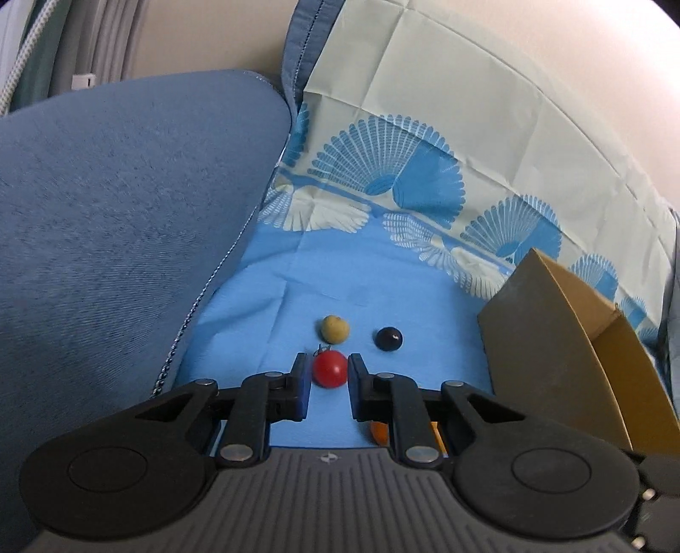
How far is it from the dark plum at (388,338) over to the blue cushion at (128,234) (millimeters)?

255 mm.

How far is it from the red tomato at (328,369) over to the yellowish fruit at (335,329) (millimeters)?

49 mm.

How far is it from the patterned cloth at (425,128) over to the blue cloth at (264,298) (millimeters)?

383 mm.

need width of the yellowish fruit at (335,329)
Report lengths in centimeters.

2.8 cm.

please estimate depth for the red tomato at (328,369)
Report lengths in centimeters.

24.8 cm.

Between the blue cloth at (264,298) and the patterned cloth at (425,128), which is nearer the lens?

The blue cloth.

